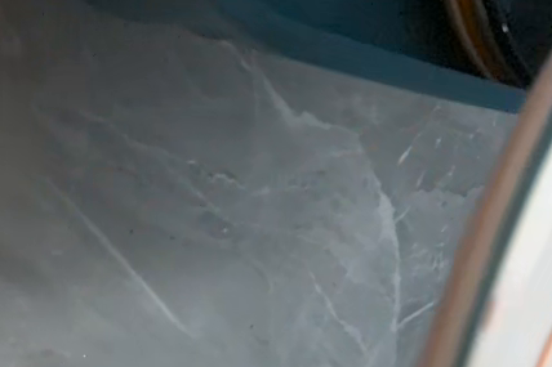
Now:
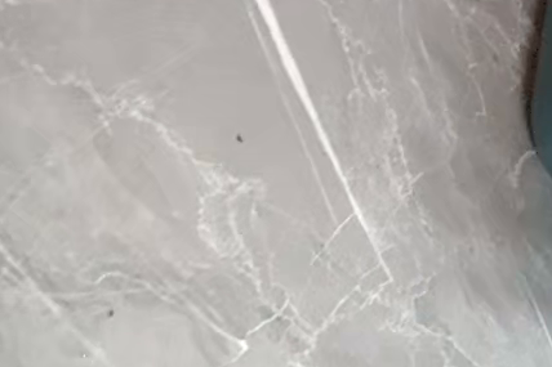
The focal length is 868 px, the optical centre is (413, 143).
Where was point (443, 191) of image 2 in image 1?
out of view
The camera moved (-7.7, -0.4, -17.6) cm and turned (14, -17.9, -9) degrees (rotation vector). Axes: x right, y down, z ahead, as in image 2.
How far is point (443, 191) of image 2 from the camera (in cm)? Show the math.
Match in image 1: out of view, so can't triangulate
Depth by eye ≈ 37.5 cm
